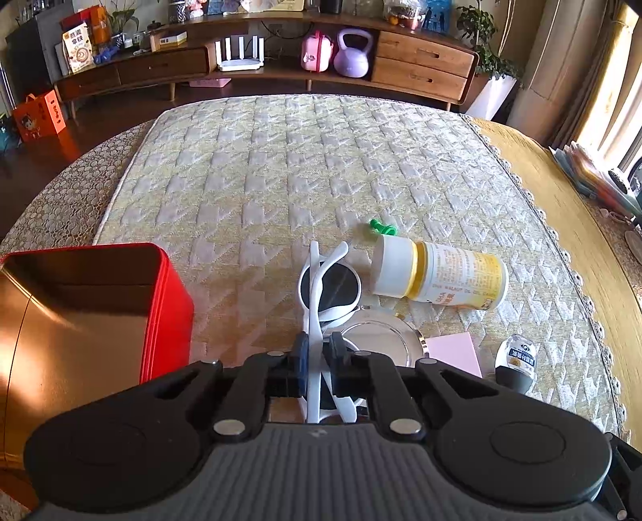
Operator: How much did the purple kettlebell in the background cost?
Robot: Can't tell from the photo.
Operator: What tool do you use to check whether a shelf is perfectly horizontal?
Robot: A spirit level.
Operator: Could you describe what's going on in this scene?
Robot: A black gripper reaches over a table spread with a shiny patterned cover, with white-framed sunglasses between its jaws. Nearby are a white and yellow bottle lying on its side, a small white container and an open red box with a gold-coloured inside. Behind the table are a long wooden cabinet, a purple kettlebell and some potted plants.
Operator: Is the quilted table cover at x=281, y=160 more remote from the camera than the open red metal tin at x=168, y=312?
Robot: Yes.
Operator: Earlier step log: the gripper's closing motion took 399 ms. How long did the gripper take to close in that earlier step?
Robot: 399 ms
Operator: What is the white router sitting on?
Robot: A low wooden cabinet or shelf.
